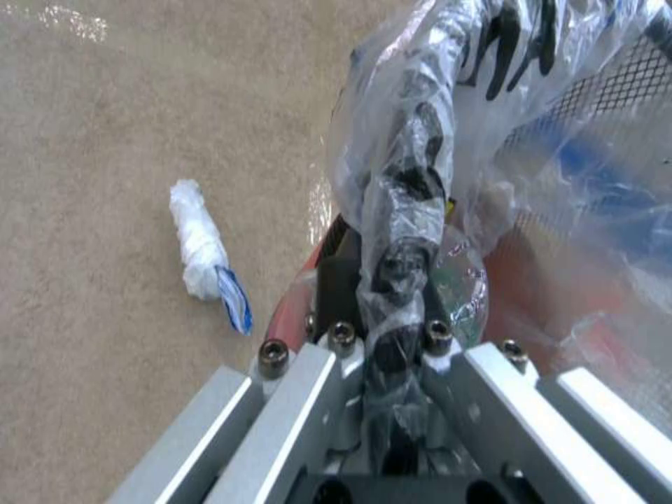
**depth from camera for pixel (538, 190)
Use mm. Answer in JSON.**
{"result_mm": 184}

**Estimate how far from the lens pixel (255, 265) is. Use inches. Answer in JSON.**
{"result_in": 21.0}

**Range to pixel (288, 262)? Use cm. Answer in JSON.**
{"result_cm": 55.4}

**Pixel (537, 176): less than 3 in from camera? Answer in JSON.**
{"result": false}

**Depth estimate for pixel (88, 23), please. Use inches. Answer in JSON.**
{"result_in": 22.7}

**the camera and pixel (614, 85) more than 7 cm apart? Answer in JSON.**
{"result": true}

